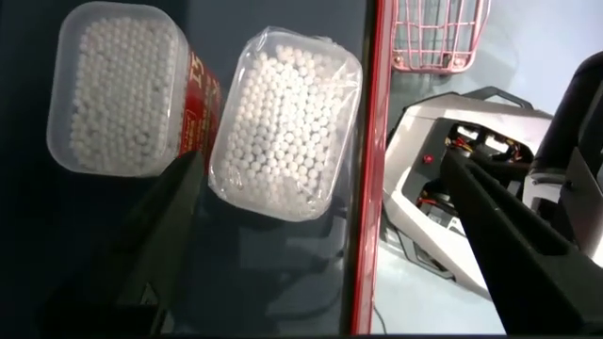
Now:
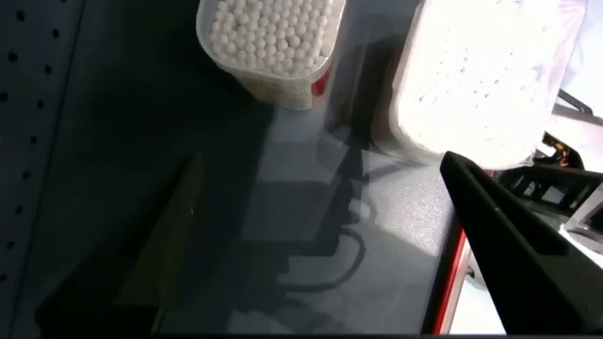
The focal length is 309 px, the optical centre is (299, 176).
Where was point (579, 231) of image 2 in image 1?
hidden
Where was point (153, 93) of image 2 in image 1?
[62, 180]
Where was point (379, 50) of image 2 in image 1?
hidden
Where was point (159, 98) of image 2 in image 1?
[68, 183]
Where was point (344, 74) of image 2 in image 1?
hidden
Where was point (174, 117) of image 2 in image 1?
[85, 199]
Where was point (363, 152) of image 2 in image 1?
hidden
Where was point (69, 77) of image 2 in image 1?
out of view
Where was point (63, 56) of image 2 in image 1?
out of view
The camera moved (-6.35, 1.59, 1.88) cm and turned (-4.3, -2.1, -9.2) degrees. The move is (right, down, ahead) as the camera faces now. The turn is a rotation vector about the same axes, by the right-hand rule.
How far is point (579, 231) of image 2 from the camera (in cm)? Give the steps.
Match in image 1: hidden, so can't triangulate
Estimated depth ≈ 66.0 cm
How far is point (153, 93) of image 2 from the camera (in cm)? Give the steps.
Match in image 1: (62, 180)
Lens distortion: small
Corrected for the turn = (62, 180) rotated by (4.3, 2.1, 9.2) degrees = (82, 121)
Shift in x = 82 − 153 = -71 px
Pixels from centre = 82 − 299 = -217 px
Depth = (focal length × move right − pixels from centre × move ahead) ÷ shift = (309 × (-6.35) − (-217) × 1.88) ÷ (-71) = (-1962.15 − (-407.96)) ÷ (-71) = -1554.19 ÷ (-71) = 21.9 cm
